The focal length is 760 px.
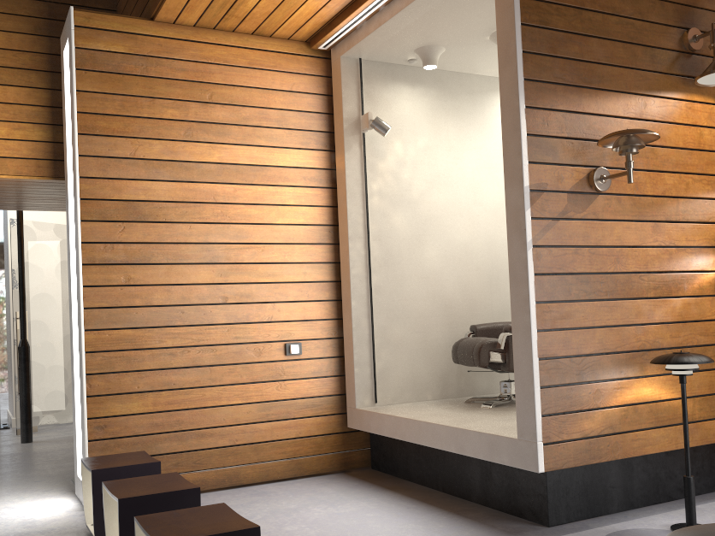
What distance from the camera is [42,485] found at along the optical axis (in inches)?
209

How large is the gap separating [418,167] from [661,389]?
2423 millimetres

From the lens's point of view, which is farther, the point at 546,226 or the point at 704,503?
the point at 704,503

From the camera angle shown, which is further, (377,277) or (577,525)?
(377,277)

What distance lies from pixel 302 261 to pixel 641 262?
2298mm

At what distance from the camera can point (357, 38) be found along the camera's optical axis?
5103 millimetres

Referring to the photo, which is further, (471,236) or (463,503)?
(471,236)

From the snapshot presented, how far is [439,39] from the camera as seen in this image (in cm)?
511

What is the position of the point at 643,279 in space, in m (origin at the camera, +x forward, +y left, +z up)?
(3.92, -1.48, -0.06)

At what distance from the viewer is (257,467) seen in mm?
5010

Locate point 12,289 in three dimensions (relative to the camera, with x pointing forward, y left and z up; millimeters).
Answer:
(8022, 3660, -228)

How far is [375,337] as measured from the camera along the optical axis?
530 centimetres

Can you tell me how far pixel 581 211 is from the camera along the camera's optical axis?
3.76 meters

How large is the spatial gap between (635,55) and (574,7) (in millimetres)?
443

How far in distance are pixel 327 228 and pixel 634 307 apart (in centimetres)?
228

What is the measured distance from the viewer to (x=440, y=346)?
18.2ft

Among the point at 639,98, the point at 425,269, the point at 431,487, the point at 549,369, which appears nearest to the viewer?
the point at 549,369

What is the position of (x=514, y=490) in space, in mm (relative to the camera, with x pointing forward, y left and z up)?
(3974, -831, -1177)

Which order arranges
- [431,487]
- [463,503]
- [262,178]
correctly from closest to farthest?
1. [463,503]
2. [431,487]
3. [262,178]

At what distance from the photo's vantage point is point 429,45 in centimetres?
521

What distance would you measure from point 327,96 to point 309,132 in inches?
12.5

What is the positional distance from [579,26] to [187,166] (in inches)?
100

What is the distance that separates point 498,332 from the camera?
538 centimetres
